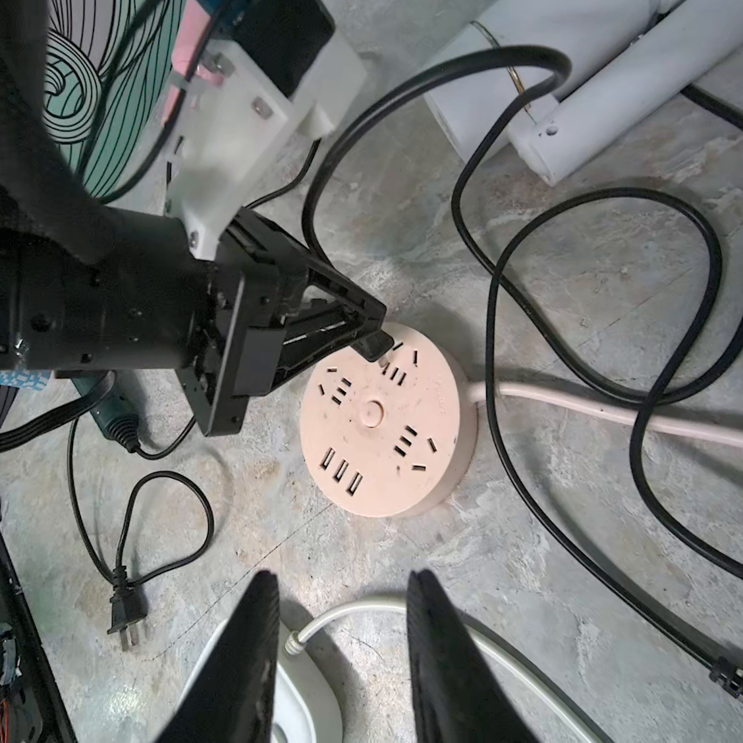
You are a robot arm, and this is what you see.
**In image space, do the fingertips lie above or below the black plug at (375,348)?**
Below.

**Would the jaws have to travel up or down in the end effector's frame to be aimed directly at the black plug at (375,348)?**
Down.

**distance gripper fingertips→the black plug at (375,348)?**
174 mm.

